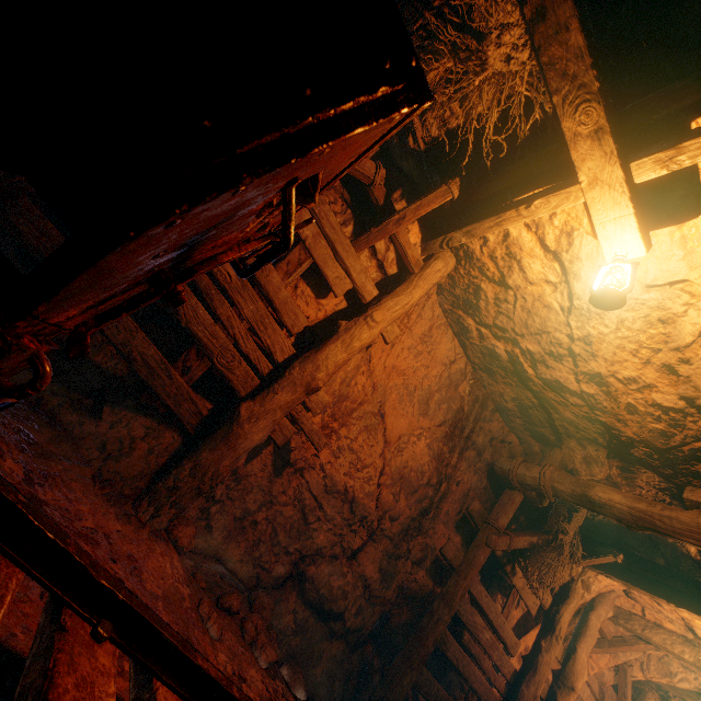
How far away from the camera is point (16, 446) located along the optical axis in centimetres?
232

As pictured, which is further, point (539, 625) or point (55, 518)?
point (539, 625)

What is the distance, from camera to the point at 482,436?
19.4ft

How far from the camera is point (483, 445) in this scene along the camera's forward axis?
234 inches

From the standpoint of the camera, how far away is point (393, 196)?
443cm

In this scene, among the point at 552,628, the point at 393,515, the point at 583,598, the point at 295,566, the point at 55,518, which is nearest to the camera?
the point at 55,518

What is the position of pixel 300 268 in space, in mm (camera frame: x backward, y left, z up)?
(-3820, 543, 889)

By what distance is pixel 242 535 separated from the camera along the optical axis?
3928 mm

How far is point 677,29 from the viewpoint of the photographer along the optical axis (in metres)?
2.30

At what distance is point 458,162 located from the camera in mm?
3838

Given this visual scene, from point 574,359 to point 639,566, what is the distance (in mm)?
3978

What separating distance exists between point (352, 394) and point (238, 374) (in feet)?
5.41

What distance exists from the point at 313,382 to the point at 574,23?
3.25 metres

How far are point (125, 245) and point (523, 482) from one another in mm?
5886

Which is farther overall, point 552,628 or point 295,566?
point 552,628

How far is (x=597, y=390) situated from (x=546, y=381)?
0.63 m

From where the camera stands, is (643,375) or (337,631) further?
(337,631)

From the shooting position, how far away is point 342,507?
14.7ft

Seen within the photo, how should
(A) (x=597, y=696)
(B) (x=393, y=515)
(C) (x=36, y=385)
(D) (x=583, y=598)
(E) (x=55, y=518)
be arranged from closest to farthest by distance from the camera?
(C) (x=36, y=385) < (E) (x=55, y=518) < (B) (x=393, y=515) < (D) (x=583, y=598) < (A) (x=597, y=696)

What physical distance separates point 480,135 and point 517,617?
7.42m

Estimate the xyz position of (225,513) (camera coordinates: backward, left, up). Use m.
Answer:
(-3.78, 1.35, -1.76)

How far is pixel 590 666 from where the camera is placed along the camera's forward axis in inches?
271

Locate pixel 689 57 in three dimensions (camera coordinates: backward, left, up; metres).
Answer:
(-2.34, -2.27, 1.96)
